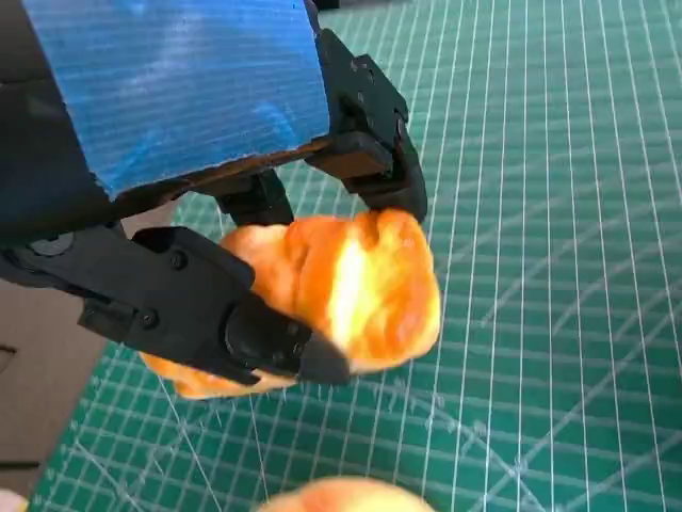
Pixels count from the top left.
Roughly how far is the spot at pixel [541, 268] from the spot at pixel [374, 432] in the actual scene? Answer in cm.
9.3
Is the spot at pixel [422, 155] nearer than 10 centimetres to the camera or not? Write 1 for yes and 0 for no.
0
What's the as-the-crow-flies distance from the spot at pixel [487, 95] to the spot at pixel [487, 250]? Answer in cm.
10.0
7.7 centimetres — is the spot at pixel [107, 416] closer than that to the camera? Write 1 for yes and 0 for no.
0
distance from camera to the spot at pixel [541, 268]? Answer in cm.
16.9
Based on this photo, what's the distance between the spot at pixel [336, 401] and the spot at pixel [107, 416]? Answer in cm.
10.4
